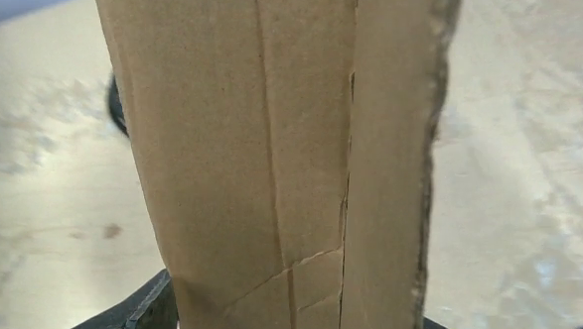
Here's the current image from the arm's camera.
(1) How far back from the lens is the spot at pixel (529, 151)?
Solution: 41.7 centimeters or so.
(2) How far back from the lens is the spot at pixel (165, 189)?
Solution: 11.2 centimeters or so.
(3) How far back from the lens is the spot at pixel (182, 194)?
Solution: 11.2 centimeters or so.
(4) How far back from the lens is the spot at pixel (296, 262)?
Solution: 12.0 centimeters or so.
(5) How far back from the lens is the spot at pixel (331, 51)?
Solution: 9.8 centimeters or so.
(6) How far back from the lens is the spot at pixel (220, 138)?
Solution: 10.6 centimeters or so.
